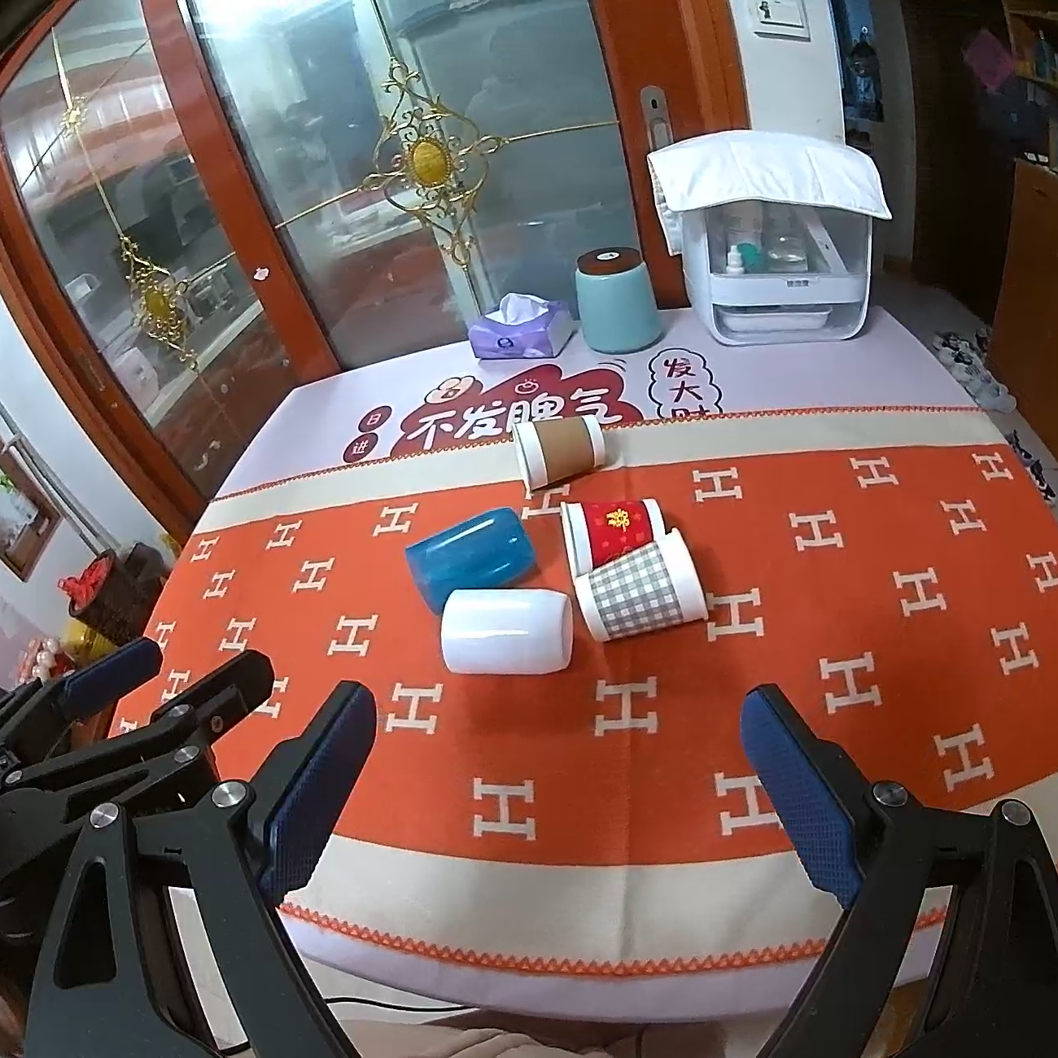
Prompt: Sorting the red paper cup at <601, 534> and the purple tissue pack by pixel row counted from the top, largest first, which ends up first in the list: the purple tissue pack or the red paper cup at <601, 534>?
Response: The red paper cup.

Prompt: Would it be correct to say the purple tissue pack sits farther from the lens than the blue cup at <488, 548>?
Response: Yes.

